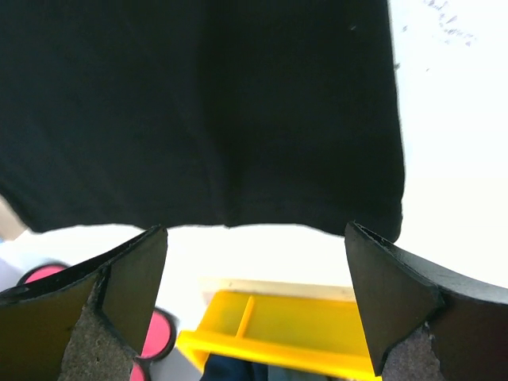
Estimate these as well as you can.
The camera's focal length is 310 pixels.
Query: If the goal is clearance from the yellow plastic bin at (309,335), is the correct sideways move for the gripper right or left?
Result: Left.
Query: Could you check if the yellow plastic bin at (309,335) is to the left or right of the black cloth at (170,113) in this image?
Result: Right.
Query: To be placed on the yellow plastic bin at (309,335), does the black cloth at (170,113) have to go down or up in the frame?
Result: Down.
